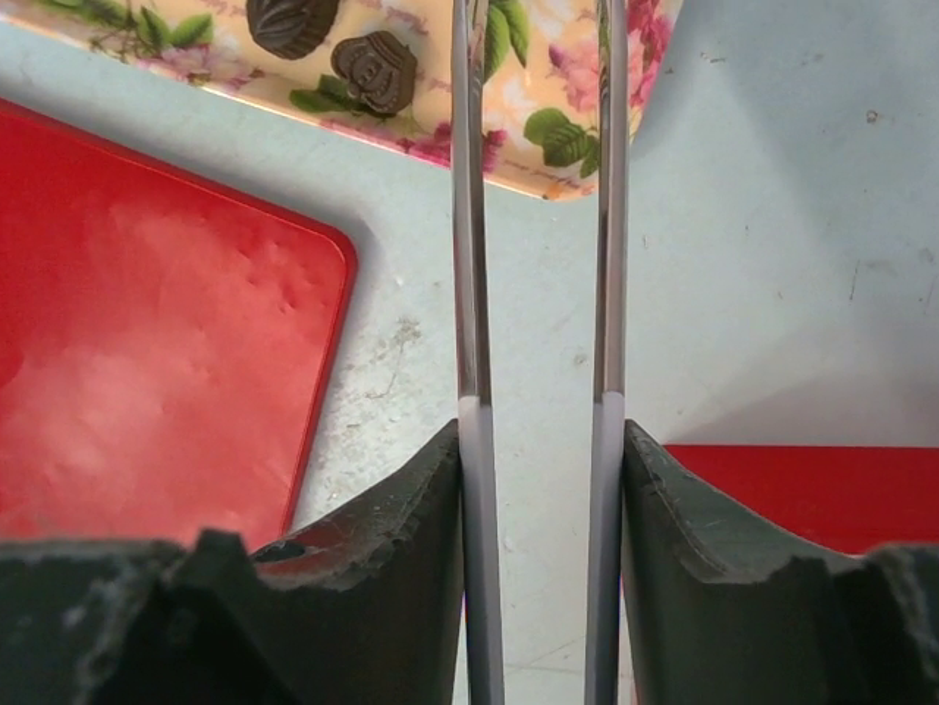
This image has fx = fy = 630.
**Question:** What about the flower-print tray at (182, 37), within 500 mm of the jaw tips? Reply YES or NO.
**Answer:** YES

